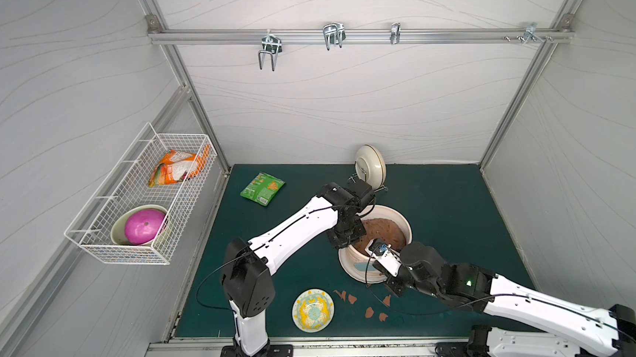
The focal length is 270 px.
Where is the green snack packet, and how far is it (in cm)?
(263, 187), 112.0 cm
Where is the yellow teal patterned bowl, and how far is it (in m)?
(313, 309), 0.827 m
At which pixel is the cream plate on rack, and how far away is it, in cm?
(369, 164), 101.1 cm
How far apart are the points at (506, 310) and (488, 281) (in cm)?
5.4
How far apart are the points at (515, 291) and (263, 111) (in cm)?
97.6
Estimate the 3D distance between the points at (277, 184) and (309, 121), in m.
0.295
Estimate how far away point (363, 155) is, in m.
1.023
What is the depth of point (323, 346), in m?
0.785
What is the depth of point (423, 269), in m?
0.523
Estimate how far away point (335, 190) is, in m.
0.591
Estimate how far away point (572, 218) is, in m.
0.796
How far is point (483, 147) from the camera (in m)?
1.205
